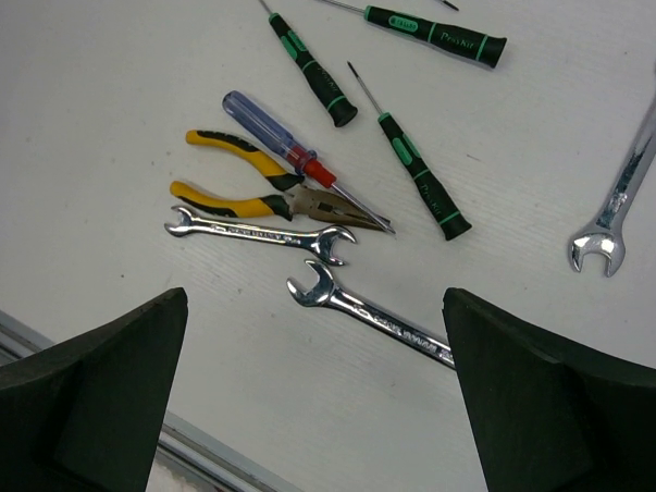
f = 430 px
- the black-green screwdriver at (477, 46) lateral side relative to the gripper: Right.
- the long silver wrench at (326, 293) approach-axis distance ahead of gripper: 9.1 centimetres.
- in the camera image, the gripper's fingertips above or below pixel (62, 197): Below.
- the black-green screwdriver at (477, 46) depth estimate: 27.6 centimetres.
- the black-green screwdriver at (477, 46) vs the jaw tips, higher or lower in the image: Higher.
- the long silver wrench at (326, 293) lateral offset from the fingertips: Right: 0.9 centimetres.
